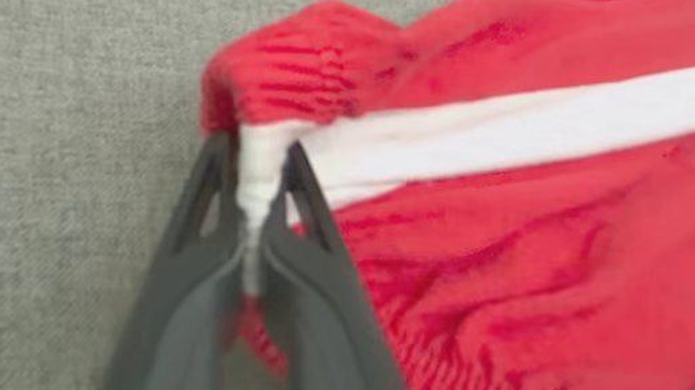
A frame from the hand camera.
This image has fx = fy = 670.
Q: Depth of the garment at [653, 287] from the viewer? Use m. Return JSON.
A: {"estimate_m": 0.177}
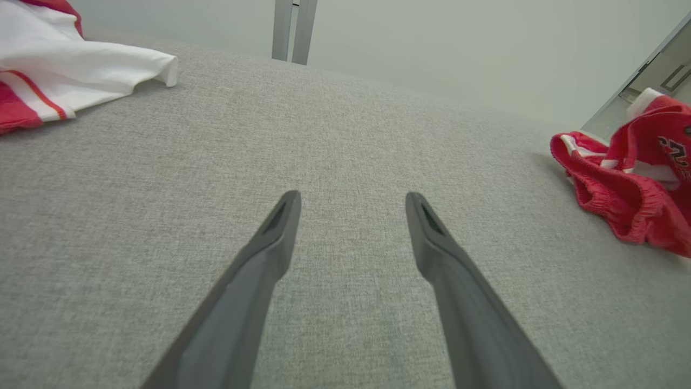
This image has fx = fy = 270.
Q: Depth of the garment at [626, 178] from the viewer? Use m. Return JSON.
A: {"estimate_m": 0.219}
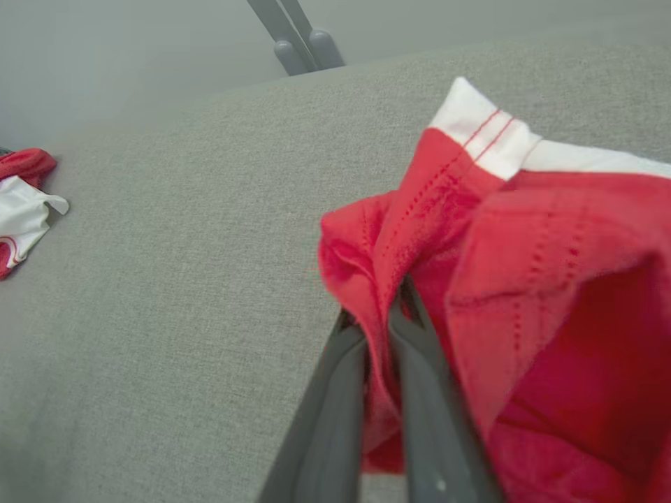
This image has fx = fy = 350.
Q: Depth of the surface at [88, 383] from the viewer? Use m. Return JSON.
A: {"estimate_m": 0.286}
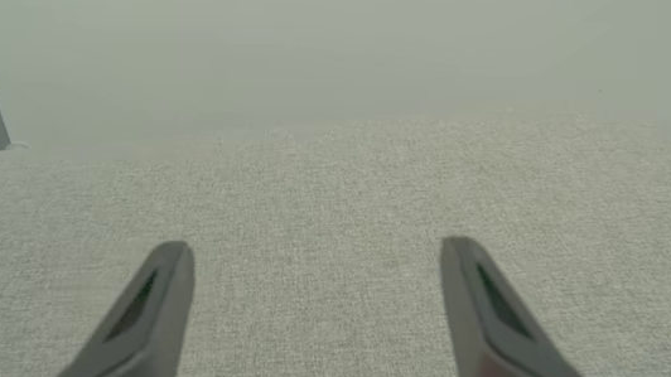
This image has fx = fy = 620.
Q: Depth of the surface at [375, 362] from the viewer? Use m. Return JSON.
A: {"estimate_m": 0.245}
